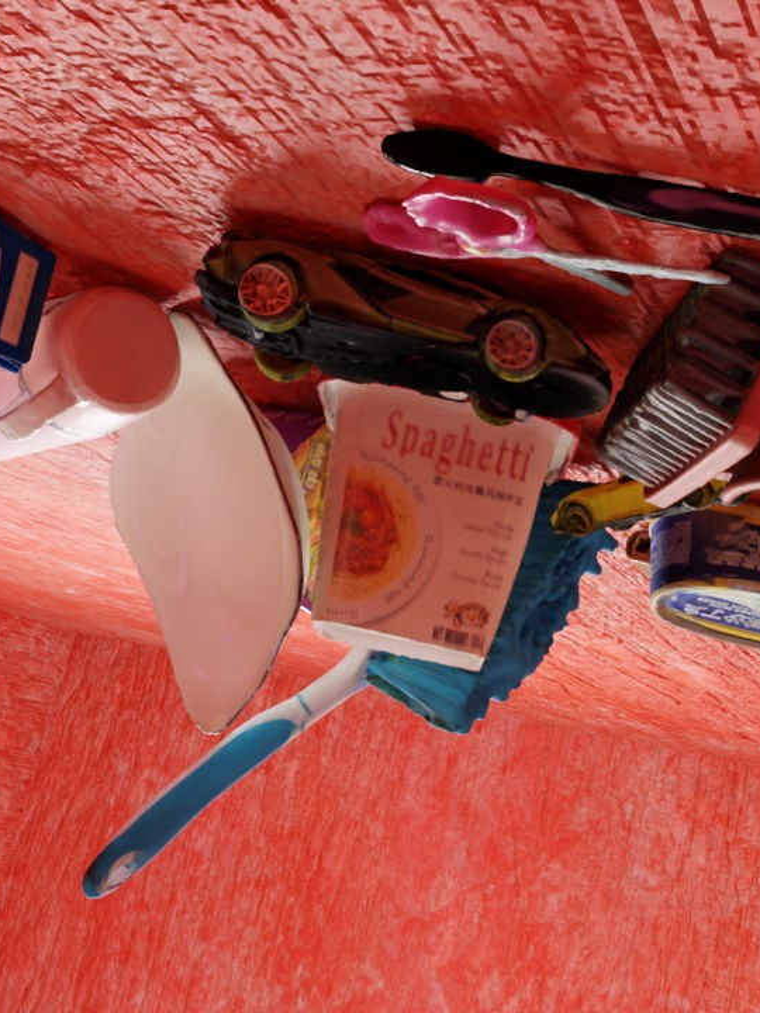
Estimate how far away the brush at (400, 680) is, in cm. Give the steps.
Edges: (87, 872), (586, 484)
Physical size across the line of sight ≈ 31.0 cm
Size in the image = √((586 - 87)² + (872 - 484)²) = 632 px
Focal length ≈ 1290 px
Depth = focal length · physical size / size in the image = 1290 · 31.0 / 632 = 63.3 cm
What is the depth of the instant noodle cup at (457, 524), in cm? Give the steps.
Edges: (450, 400), (391, 653)
Physical size across the line of sight ≈ 11.7 cm
Size in the image = √((450 - 391)² + (653 - 400)²) = 260 px
Depth = focal length · physical size / size in the image = 1290 · 11.7 / 260 = 58.0 cm
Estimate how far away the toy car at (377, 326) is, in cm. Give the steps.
Edges: (200, 300), (606, 366)
Physical size across the line of sight ≈ 15.2 cm
Size in the image = √((606 - 200)² + (366 - 300)²) = 411 px
Depth = focal length · physical size / size in the image = 1290 · 15.2 / 411 = 47.7 cm
